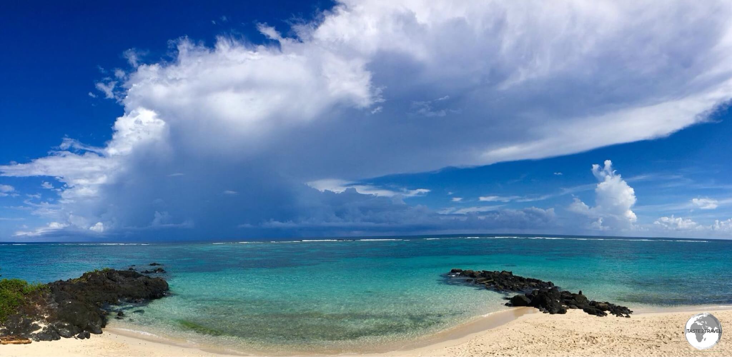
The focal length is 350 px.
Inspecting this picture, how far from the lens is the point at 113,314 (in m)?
24.3

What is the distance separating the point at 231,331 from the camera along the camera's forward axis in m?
20.5

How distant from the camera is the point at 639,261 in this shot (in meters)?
63.9

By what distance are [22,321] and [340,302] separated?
1840 cm

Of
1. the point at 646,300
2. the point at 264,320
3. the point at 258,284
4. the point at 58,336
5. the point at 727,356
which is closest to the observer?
the point at 727,356

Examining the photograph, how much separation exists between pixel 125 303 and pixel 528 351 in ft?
94.9

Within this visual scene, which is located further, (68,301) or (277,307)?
(277,307)

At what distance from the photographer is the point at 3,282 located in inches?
783

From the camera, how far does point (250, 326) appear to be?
21.5 metres

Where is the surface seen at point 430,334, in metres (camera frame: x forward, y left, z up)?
(19.86, -3.67, -8.84)

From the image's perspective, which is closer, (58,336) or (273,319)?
(58,336)

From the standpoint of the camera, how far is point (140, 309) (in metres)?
26.0

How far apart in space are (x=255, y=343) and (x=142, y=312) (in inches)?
473

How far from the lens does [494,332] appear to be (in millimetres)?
19891

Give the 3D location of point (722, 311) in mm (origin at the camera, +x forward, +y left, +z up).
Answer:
(23812, -24156, -9005)

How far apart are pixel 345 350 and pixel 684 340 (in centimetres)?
1587

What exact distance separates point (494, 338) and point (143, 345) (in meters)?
18.0

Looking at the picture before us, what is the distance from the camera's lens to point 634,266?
181ft

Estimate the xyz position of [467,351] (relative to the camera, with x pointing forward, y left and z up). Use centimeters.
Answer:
(1636, -472, -809)

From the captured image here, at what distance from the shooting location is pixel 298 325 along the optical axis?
21484mm

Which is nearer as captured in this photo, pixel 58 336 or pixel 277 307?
pixel 58 336

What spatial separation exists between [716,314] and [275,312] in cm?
2864

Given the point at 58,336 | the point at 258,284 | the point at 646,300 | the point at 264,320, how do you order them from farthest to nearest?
1. the point at 258,284
2. the point at 646,300
3. the point at 264,320
4. the point at 58,336
